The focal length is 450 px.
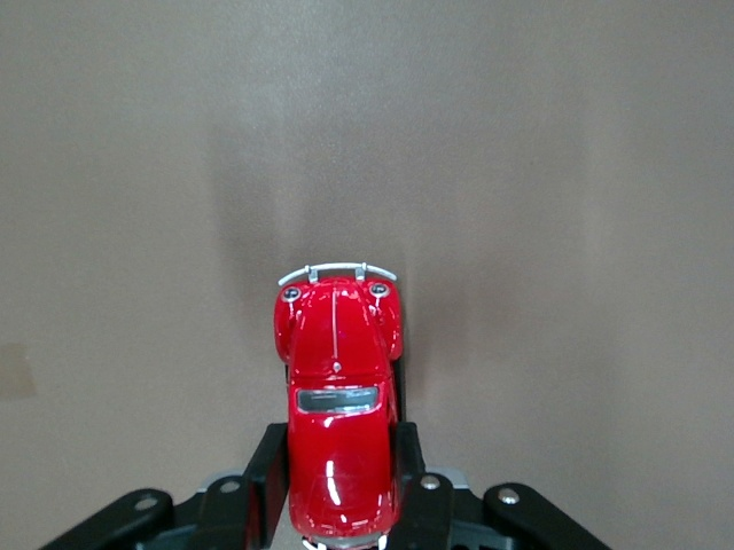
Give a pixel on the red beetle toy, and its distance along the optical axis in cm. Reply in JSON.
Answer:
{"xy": [337, 414], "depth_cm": 13.8}

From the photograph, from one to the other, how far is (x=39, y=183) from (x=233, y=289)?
84 millimetres

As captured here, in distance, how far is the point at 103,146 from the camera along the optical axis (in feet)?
0.541

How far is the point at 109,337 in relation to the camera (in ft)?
0.569

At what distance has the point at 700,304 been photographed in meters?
0.165

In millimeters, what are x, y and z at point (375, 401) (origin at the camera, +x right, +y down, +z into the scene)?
(2, 38, 140)

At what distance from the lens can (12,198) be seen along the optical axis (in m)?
0.168

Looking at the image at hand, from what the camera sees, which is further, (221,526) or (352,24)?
(352,24)

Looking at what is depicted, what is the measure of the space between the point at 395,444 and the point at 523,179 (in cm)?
10.4

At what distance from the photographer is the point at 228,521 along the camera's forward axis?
0.096 meters

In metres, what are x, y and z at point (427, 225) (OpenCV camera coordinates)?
(0.021, -0.020, 0.165)

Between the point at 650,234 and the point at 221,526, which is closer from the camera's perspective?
the point at 221,526

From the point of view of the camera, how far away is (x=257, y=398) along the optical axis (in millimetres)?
174

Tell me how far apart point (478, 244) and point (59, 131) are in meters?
0.162

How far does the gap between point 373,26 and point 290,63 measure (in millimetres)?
32

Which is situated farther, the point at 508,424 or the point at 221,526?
the point at 508,424

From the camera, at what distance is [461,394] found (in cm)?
17.2

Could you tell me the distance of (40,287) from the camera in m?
0.172
